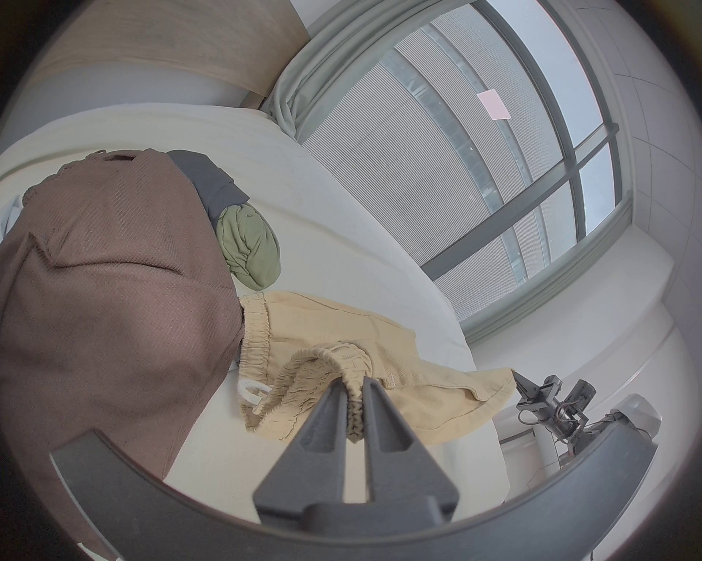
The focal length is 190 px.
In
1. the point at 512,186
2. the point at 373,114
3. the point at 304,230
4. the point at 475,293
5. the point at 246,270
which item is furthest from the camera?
the point at 475,293

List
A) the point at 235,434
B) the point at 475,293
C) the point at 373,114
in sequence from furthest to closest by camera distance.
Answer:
the point at 475,293 > the point at 373,114 > the point at 235,434

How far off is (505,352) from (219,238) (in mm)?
2278

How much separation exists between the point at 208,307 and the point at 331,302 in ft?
0.693

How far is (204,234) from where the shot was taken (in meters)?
0.178

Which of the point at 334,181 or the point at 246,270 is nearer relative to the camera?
the point at 246,270

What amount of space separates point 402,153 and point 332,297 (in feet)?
3.572

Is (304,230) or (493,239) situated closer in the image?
(304,230)

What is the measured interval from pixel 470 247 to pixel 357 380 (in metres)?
1.514

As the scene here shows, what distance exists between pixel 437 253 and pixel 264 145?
53.84 inches

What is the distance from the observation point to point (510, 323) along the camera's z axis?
61.12 inches

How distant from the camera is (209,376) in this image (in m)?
0.131

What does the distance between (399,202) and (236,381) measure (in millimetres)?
1291

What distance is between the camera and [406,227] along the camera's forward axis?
131.4 centimetres

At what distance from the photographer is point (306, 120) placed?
2.579ft

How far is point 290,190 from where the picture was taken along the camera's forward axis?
18.16 inches

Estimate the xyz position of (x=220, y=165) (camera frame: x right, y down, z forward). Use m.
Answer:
(-0.261, -0.231, 0.296)

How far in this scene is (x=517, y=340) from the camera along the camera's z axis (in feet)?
4.798

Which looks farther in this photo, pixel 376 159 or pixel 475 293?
pixel 475 293

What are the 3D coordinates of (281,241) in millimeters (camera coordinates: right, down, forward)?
(-128, -73, 333)

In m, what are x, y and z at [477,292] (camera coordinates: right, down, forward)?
(1.153, 0.102, 1.530)

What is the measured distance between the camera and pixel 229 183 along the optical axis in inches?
9.31

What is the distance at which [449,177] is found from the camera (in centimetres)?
107.3
